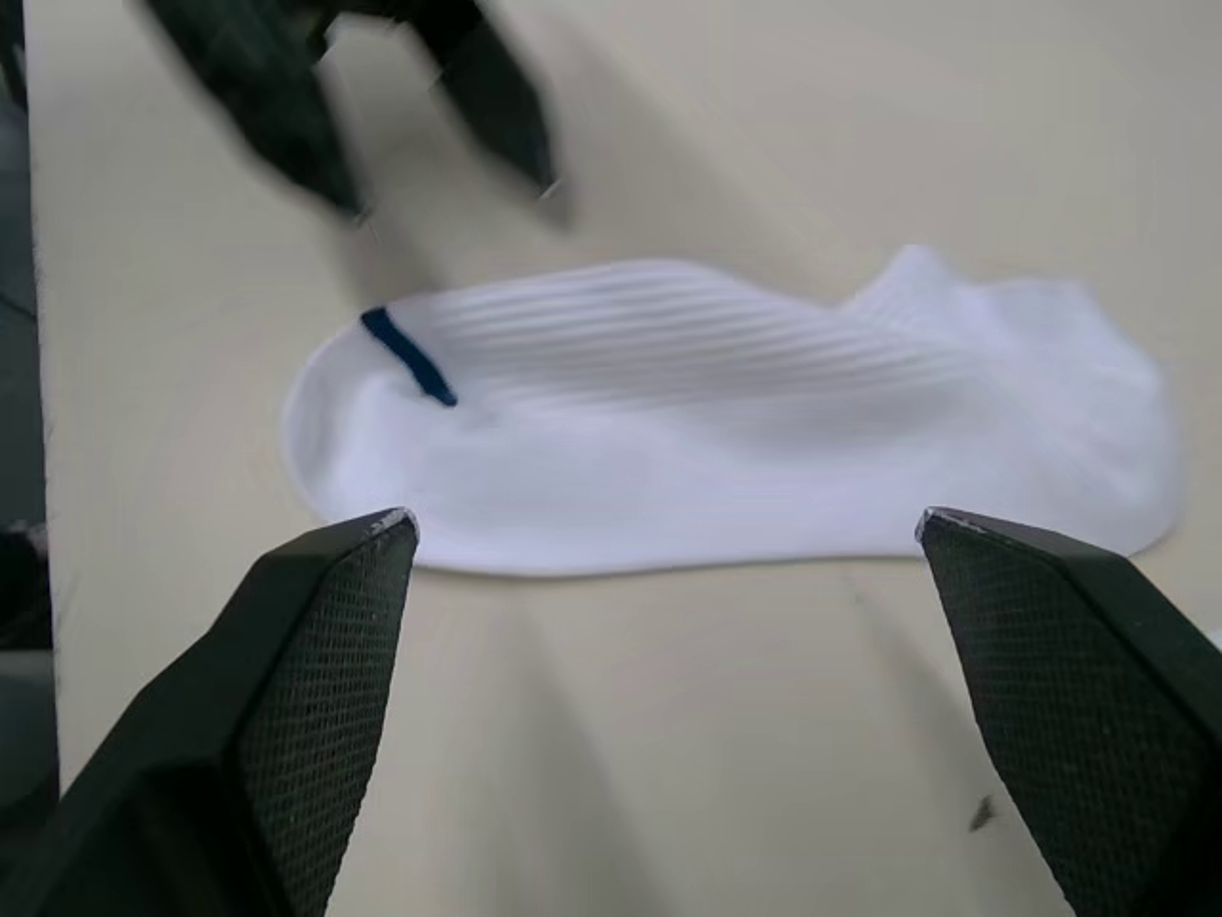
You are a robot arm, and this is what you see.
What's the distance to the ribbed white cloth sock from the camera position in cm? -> Around 19.8 centimetres
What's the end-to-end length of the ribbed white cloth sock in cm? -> Around 23.7 centimetres
